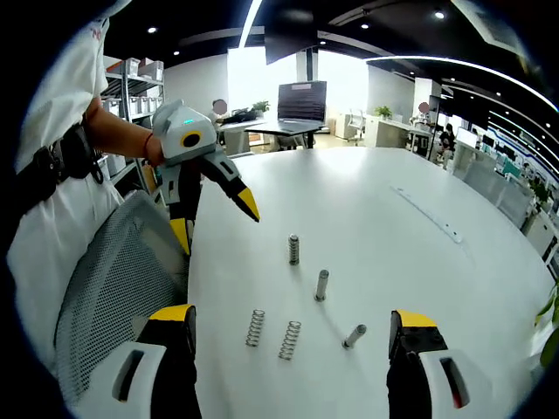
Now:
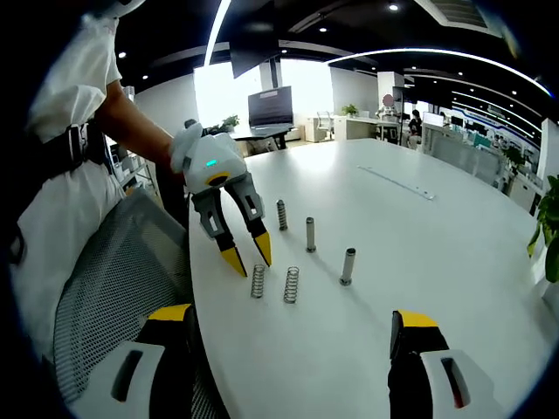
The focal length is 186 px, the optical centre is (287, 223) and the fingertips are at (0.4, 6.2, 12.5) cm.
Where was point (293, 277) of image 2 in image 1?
[294, 330]
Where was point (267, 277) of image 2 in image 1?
[266, 323]
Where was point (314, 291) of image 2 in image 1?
[314, 347]
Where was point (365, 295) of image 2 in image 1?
[365, 362]
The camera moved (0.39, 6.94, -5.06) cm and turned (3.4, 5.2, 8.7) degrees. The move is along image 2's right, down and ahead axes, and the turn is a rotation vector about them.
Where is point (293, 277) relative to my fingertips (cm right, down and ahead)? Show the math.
Match in image 1: (294, 330)
Lens distortion: too large to triangulate
Depth by eye ≈ 24.4 cm
Right of the camera ≈ 0.8 cm
Down from the camera ≈ 7.3 cm
From the fingertips = (right, down, depth) - fingertips = (0.8, 7.3, 24.4) - (0.4, 6.2, 12.5) = (0.4, 1.1, 11.9) cm
If I closed now, would that point be between the fingertips? no
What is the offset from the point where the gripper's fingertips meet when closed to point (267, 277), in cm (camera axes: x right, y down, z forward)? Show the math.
Match in image 1: (266, 323)
Lens distortion: too large to triangulate
Depth by eye ≈ 25.5 cm
Right of the camera ≈ -2.8 cm
Down from the camera ≈ 7.6 cm
From the fingertips = (right, down, depth) - fingertips = (-2.8, 7.6, 25.5) - (0.4, 6.2, 12.5) = (-3.2, 1.4, 13.0) cm
If I closed now, would that point be between the fingertips? no
